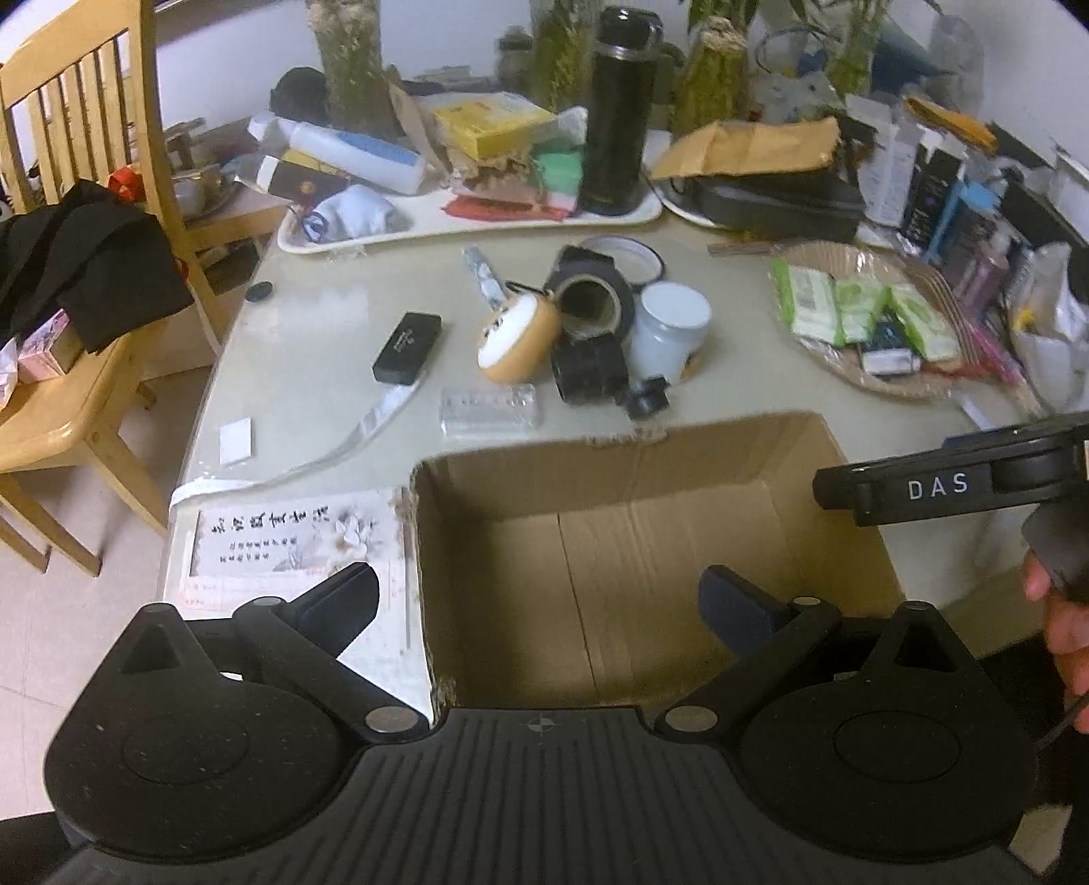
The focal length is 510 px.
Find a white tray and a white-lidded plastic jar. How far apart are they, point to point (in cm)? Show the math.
White tray: at (421, 210), depth: about 50.9 cm
White-lidded plastic jar: at (671, 327), depth: about 32.8 cm
Offset across the image: about 28.9 cm
Depth offset = 50.9 - 32.8 = 18.1 cm
Distance = sqrt(offset across the image^2 + depth offset^2) = sqrt(28.9^2 + 18.1^2) = 34.1 cm
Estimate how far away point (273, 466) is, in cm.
32.4
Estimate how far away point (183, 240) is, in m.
0.58
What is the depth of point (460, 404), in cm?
35.1
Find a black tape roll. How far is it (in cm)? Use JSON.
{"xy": [595, 299], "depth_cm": 38.0}
